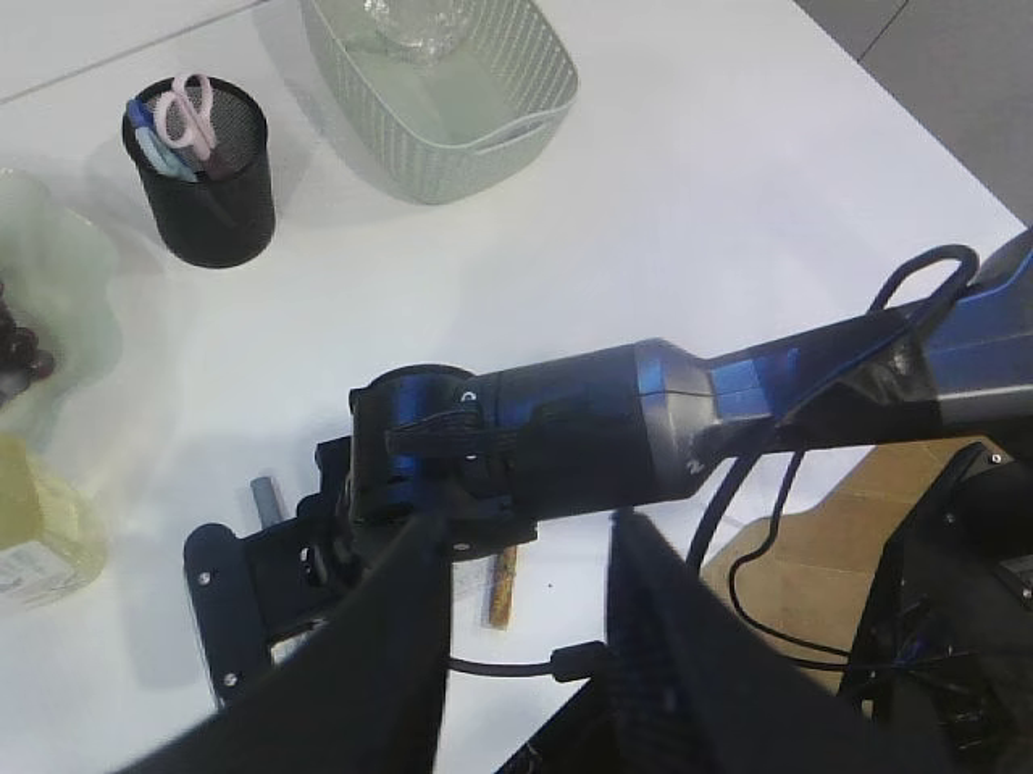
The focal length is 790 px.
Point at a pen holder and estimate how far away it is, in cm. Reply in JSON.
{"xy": [202, 179], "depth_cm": 51.0}
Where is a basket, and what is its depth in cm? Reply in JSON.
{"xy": [444, 97], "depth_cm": 67.2}
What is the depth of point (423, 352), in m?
0.578
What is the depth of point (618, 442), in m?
0.275
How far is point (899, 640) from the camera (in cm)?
55.7
